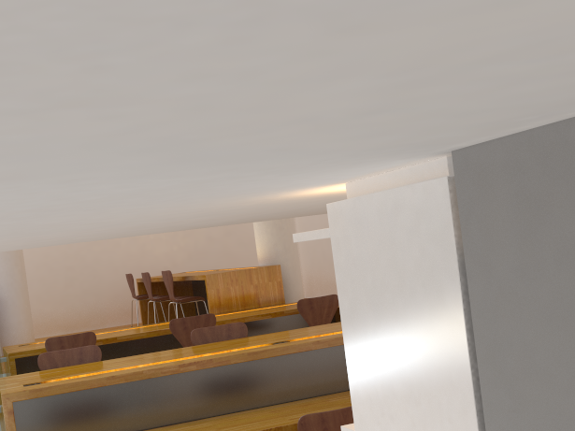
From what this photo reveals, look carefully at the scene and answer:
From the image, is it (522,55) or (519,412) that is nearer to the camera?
(522,55)

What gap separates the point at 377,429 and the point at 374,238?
295 millimetres

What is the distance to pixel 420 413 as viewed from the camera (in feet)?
3.70

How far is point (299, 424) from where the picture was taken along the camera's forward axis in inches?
146

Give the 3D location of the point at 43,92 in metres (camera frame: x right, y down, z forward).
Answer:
(-0.12, -0.06, 0.39)

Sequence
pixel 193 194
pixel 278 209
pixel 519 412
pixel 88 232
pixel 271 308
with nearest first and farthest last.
pixel 519 412, pixel 193 194, pixel 88 232, pixel 278 209, pixel 271 308

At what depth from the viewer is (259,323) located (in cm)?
780

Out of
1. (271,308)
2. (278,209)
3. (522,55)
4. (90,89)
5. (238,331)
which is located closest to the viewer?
(90,89)

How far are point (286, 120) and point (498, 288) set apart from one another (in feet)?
1.50

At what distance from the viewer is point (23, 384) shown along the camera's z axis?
424 centimetres

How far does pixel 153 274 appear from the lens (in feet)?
36.8

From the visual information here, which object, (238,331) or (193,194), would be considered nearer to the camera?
(193,194)

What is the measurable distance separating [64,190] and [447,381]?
1.77 feet

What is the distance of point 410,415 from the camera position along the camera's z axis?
3.78 ft

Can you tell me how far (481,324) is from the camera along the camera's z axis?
0.98 metres

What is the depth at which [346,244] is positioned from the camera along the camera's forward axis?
1.28 meters

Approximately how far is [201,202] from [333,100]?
2.65 feet

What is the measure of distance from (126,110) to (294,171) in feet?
1.76

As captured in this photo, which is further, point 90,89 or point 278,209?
point 278,209

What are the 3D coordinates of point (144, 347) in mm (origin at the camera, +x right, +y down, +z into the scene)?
(-1290, 1189, 7368)

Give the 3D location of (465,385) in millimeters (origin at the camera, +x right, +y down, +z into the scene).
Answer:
(218, 209, 1023)

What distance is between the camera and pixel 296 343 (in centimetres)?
461

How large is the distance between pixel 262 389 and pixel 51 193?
12.3ft
